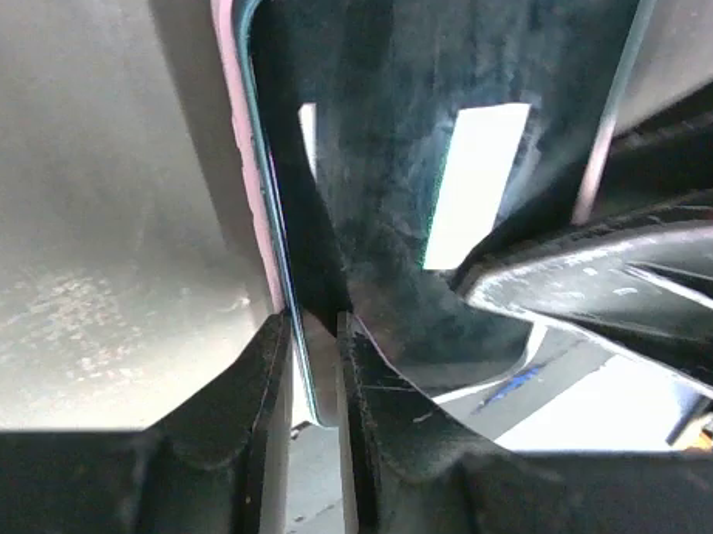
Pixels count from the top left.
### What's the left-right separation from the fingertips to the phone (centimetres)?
right: 1.9 centimetres

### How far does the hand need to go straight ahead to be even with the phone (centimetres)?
1.1 centimetres

